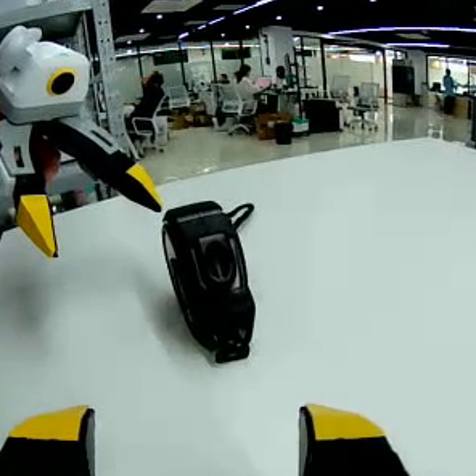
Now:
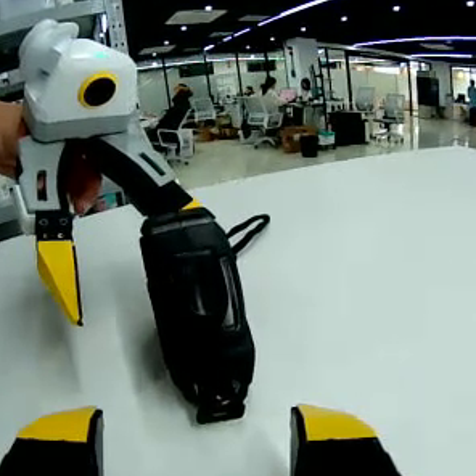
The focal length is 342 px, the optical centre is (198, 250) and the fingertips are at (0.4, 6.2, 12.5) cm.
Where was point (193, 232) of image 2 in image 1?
[209, 220]
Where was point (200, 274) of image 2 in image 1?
[213, 252]
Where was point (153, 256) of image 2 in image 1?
[179, 239]
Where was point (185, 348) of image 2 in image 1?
[205, 306]
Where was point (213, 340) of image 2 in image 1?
[224, 300]
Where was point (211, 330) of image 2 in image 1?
[223, 293]
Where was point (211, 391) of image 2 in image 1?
[225, 338]
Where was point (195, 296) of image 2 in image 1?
[215, 266]
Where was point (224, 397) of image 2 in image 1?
[235, 341]
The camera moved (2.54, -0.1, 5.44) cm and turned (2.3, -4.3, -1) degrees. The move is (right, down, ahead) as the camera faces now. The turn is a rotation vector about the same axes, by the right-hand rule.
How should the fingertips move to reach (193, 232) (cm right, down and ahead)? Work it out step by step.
In image 1: (209, 220)
Lens distortion: small
With the camera's turn undone = (209, 220) rotated by (-2.3, 4.3, 1) degrees = (235, 234)
Shift in x = 235 - 193 = 42 px
Pixels from centre = 235 - 198 = 37 px
Depth = (focal length * move right - pixels from centre * move ahead) / shift = (342 * 2.54 - 37 * 5.44) / 42 = (868.68 - 201.28) / 42 = 667.4 / 42 = 15.9 cm
Right of the camera = (x - centre x) * depth / focal length = (193 - 198) * 15.9 / 342 = -0.2 cm
Down from the camera = (y - centre y) * depth / focal length = (232 - 250) * 15.9 / 342 = -0.8 cm
Offset = (right, down, depth) - fingertips = (-0.2, -0.8, 15.9) - (0.4, 6.2, 12.5) = (-0.6, -7.0, 3.4) cm
Between the fingers? no
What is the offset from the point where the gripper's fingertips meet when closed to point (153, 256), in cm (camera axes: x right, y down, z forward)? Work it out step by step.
In image 1: (179, 239)
Lens distortion: small
With the camera's turn undone = (179, 239) rotated by (-2.3, 4.3, 1) degrees = (205, 253)
Shift in x = 205 - 153 = 52 px
Pixels from centre = 205 - 198 = 7 px
Depth = (focal length * move right - pixels from centre * move ahead) / shift = (342 * 2.54 - 7 * 5.44) / 52 = (868.68 - 38.08) / 52 = 830.6 / 52 = 16.0 cm
Right of the camera = (x - centre x) * depth / focal length = (153 - 198) * 16.0 / 342 = -2.1 cm
Down from the camera = (y - centre y) * depth / focal length = (256 - 250) * 16.0 / 342 = 0.3 cm
Offset = (right, down, depth) - fingertips = (-2.1, 0.3, 16.0) - (0.4, 6.2, 12.5) = (-2.5, -5.9, 3.5) cm
Between the fingers? no
